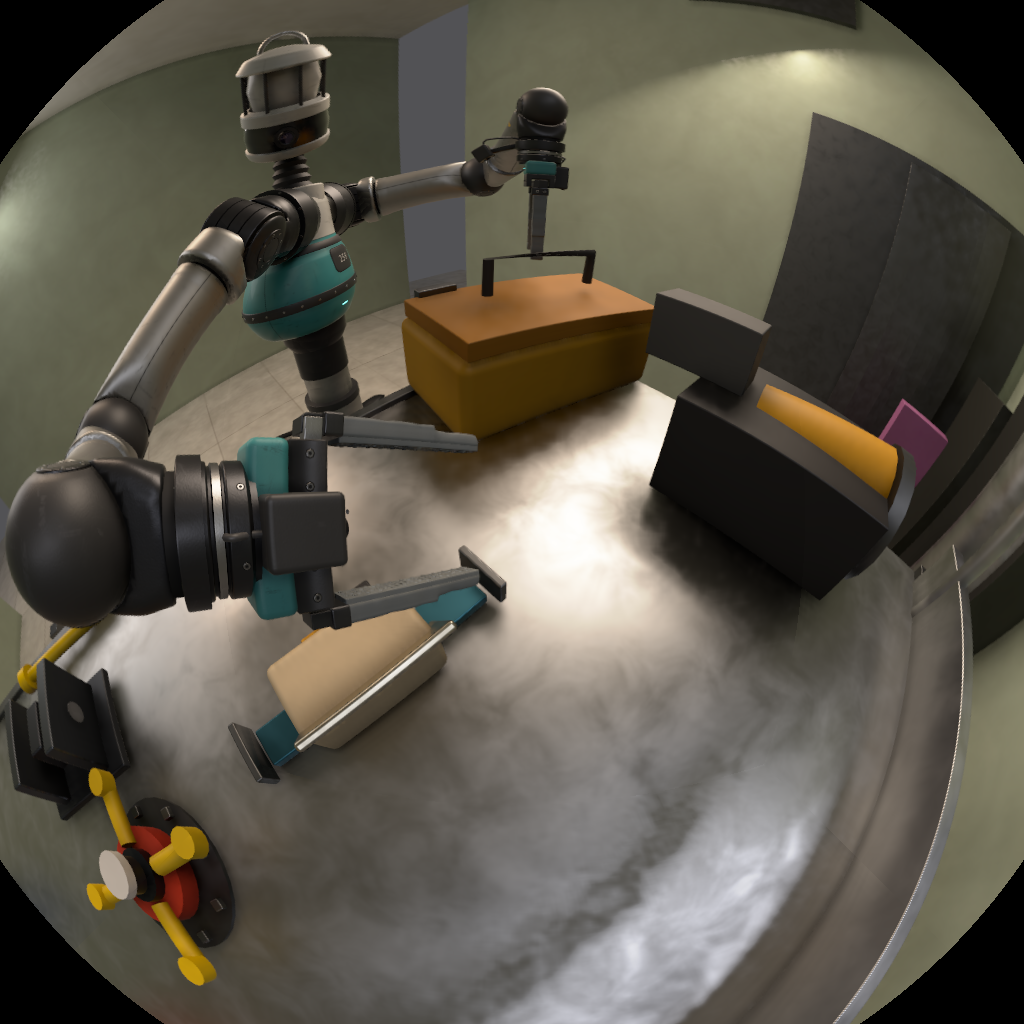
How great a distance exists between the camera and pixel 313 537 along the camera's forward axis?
0.135 m

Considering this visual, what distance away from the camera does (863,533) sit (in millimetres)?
247

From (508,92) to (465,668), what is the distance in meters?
2.962

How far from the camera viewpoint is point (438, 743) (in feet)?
0.821

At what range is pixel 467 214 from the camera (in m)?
2.191

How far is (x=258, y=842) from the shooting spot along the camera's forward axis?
0.168 m

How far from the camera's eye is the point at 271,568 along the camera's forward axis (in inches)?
4.80

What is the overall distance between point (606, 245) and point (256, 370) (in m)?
2.873

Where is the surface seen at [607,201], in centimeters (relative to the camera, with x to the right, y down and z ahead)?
(53.0, -172.4, 152.1)

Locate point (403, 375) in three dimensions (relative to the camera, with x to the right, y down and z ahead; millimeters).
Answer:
(-732, -920, 2331)

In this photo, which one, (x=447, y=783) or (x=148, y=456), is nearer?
(x=447, y=783)

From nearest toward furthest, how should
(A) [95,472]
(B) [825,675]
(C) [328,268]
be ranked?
(A) [95,472], (B) [825,675], (C) [328,268]

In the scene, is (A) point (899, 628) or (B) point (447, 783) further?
(A) point (899, 628)

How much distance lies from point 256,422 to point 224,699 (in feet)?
7.858

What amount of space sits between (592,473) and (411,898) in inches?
18.61

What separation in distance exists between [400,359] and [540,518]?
8.264 ft

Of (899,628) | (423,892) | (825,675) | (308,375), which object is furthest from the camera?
(308,375)

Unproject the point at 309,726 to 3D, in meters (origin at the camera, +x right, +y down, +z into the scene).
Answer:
(-0.137, 0.145, 0.197)

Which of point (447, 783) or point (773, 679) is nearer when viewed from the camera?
point (447, 783)

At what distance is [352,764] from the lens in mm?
231

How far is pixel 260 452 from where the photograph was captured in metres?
0.133

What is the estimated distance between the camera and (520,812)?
216 mm

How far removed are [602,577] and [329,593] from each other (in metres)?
0.263
